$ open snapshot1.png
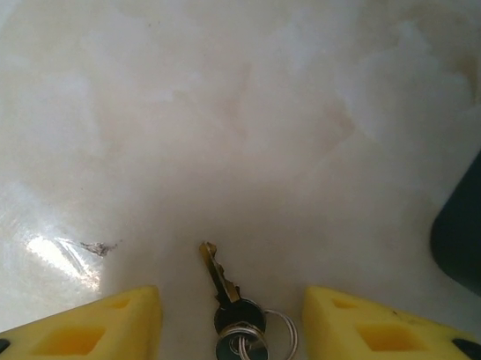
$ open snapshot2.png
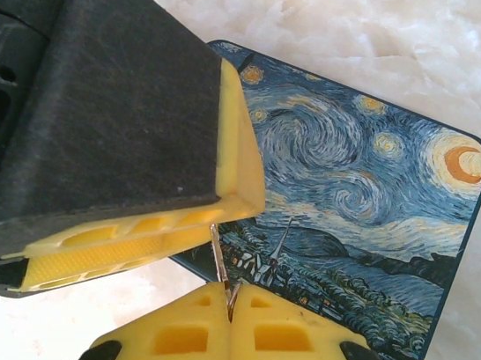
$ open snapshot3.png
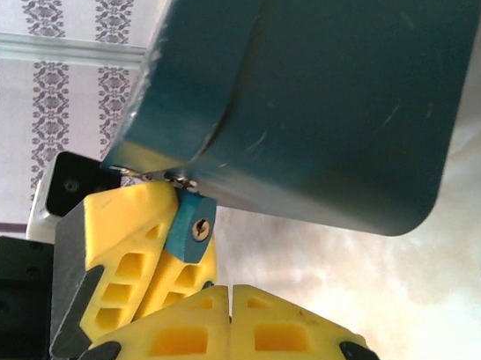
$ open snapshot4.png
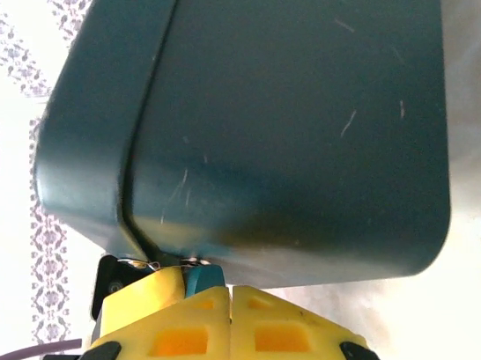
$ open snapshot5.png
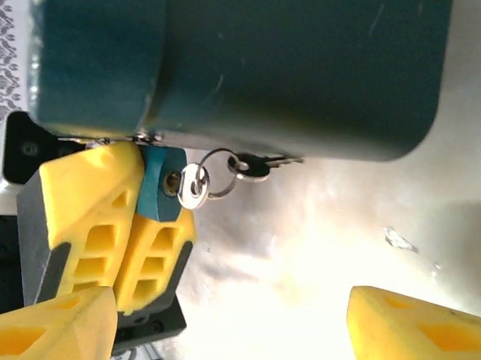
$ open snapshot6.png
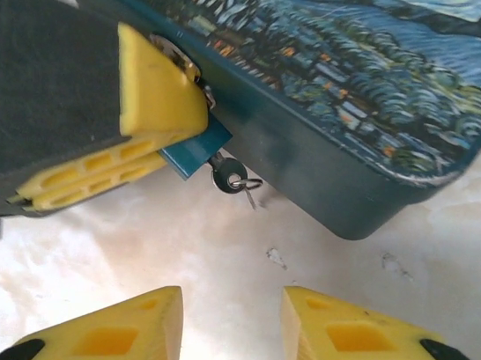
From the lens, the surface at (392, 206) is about 9.4 cm away.
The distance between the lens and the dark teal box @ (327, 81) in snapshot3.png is 7.7 cm.
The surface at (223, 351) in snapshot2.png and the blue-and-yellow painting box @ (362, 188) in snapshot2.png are 13.1 cm apart.
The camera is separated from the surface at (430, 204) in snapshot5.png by 10.1 cm.
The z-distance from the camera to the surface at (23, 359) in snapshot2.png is 22.9 cm.
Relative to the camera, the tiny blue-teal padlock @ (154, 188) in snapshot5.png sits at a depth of 11.1 cm.
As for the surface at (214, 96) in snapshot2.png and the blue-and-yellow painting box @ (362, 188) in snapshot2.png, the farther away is the blue-and-yellow painting box @ (362, 188) in snapshot2.png.
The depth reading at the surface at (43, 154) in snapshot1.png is 9.0 cm.
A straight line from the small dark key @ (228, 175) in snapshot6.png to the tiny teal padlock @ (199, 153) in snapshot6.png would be 1.4 cm long.
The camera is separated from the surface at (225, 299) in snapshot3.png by 8.1 cm.
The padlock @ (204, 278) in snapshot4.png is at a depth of 11.1 cm.
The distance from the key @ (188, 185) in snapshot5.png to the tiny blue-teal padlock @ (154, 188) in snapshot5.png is 1.4 cm.
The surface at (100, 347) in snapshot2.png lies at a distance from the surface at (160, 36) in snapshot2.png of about 6.1 cm.
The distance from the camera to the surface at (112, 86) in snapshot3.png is 78.9 cm.
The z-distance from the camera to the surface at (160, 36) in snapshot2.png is 7.1 cm.
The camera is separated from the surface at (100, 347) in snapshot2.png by 6.2 cm.
